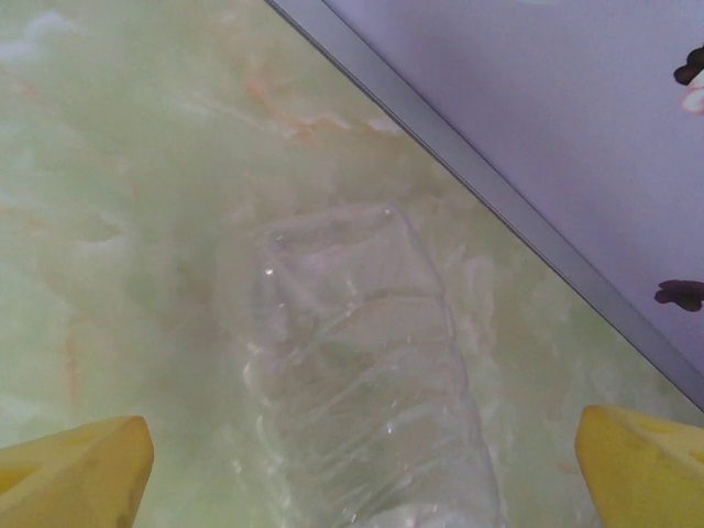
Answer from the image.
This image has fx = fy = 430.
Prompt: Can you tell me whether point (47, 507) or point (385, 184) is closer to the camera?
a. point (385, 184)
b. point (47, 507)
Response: b

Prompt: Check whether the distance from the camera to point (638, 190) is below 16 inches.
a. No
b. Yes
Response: b

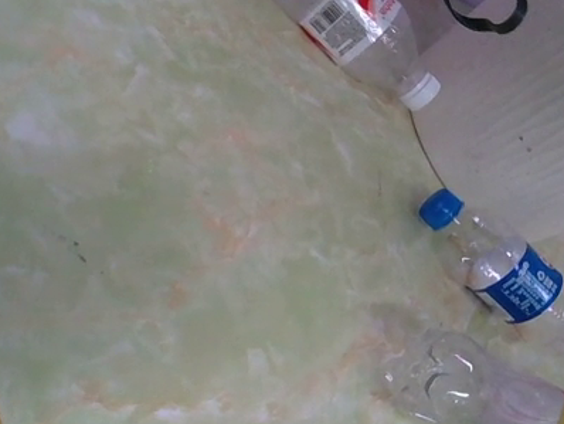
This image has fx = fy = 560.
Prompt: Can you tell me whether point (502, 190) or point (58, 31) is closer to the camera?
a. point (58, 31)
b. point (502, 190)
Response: a

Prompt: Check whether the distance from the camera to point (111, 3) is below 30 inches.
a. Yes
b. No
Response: a

